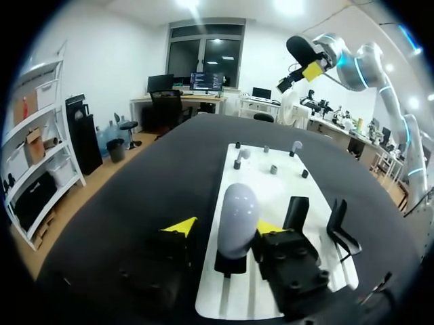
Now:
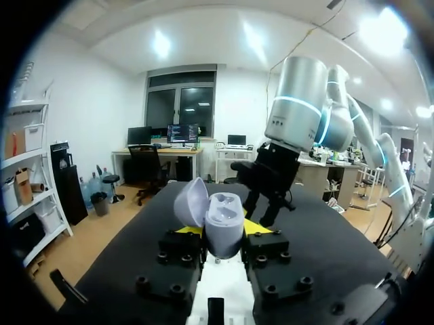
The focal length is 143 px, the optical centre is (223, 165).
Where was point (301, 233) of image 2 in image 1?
[340, 170]
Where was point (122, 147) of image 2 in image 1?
[141, 95]
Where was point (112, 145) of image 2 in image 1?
[131, 93]
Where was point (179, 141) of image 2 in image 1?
[202, 89]
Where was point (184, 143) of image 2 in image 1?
[207, 91]
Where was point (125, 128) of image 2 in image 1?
[144, 77]
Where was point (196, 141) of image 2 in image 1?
[220, 89]
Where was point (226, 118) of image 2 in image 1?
[253, 70]
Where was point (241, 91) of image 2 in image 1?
[270, 47]
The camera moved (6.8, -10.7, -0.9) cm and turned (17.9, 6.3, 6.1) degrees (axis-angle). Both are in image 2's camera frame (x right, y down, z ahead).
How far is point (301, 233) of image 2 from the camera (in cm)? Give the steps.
In image 1: (340, 170)
Lens distortion: too large to triangulate
Depth ~ 30.0 cm
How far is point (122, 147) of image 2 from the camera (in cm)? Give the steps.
In image 1: (141, 95)
Lens distortion: too large to triangulate
Depth ~ 237.1 cm
